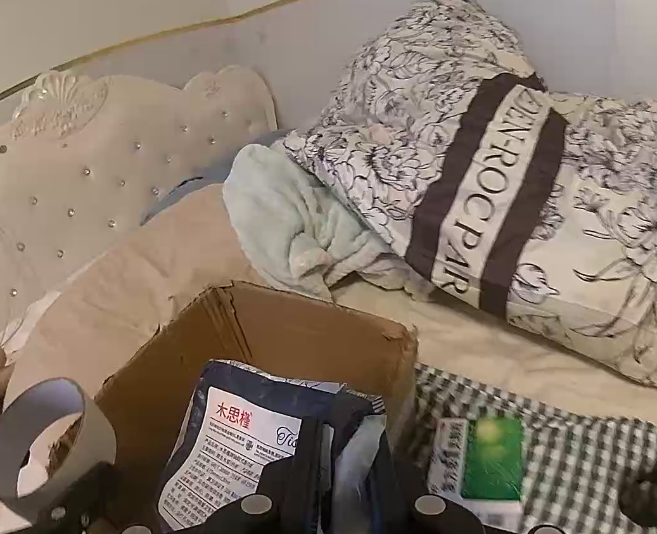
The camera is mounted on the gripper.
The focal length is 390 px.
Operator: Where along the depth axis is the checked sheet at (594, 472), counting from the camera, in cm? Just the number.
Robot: 28.1
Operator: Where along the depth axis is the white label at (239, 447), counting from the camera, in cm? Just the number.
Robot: 14.0
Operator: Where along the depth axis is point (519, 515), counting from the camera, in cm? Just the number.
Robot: 21.8
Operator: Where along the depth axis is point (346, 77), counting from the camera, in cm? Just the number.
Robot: 90.4
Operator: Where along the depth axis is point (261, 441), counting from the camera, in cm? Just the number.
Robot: 13.6
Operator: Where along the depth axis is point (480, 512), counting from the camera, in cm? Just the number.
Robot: 22.6
